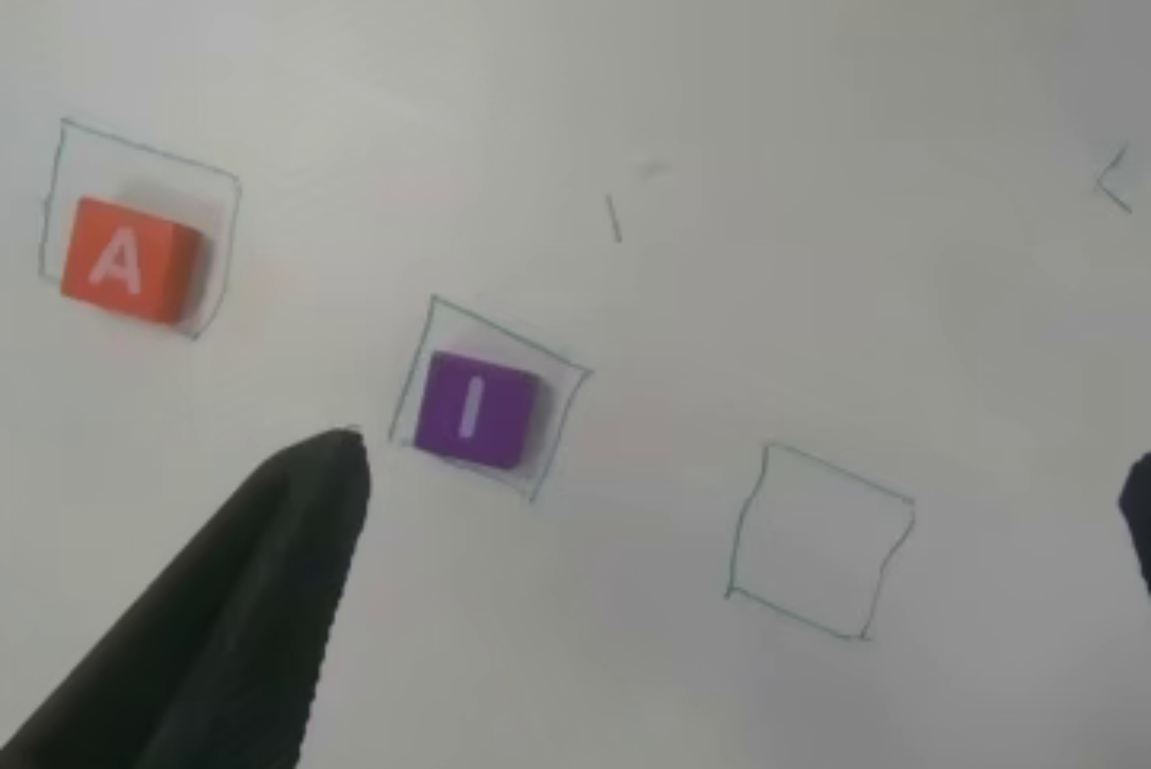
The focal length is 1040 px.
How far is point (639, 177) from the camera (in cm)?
30.9
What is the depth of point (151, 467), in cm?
32.5
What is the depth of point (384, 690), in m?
0.33
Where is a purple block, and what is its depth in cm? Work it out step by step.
Pixel: (476, 403)
Opposite edges: (421, 398), (530, 424)
Span in the image = sqrt((530 - 421)^2 + (424 - 398)^2) = 112 px
Physical span ≈ 3.3 cm
Distance from the camera = focal length * physical span / span in the image = 1040 * 3.3 / 112 = 30.6 cm
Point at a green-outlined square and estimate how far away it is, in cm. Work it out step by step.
Pixel: (817, 544)
Opposite edges: (790, 618), (845, 469)
Span in the image = sqrt((845 - 790)^2 + (618 - 469)^2) = 159 px
Physical span ≈ 5.0 cm
Distance from the camera = focal length * physical span / span in the image = 1040 * 5.0 / 159 = 32.7 cm
